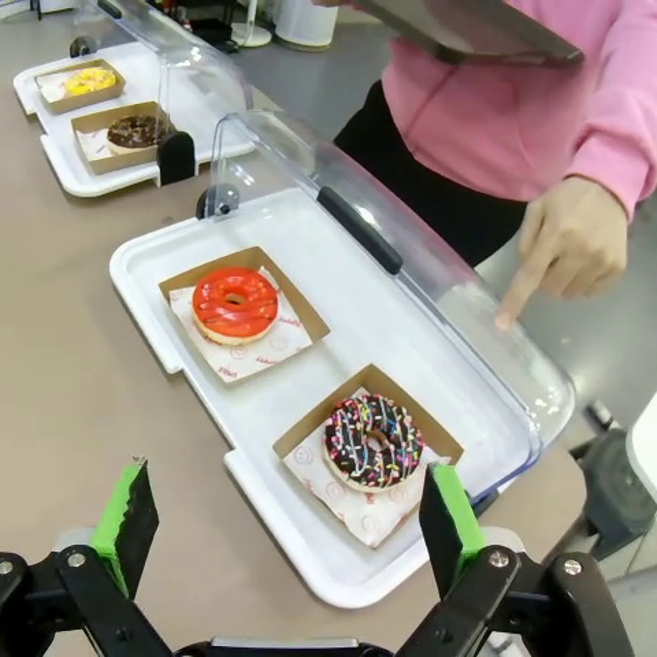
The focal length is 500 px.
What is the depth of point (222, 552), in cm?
40.2
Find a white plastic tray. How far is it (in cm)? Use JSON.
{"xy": [400, 338], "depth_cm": 55.5}
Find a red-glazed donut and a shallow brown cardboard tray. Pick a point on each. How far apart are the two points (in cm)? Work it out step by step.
Red-glazed donut: pixel (236, 304), depth ≈ 52.8 cm
Shallow brown cardboard tray: pixel (71, 103), depth ≈ 72.3 cm
Difference in the image plane ≈ 47.2 cm
Depth difference = 72.3 - 52.8 = 19.5 cm
Distance = sqrt(difference in the image plane^2 + depth difference^2) = sqrt(47.2^2 + 19.5^2) = 51.1 cm
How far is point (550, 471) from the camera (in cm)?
49.2
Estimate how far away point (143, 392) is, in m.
0.478
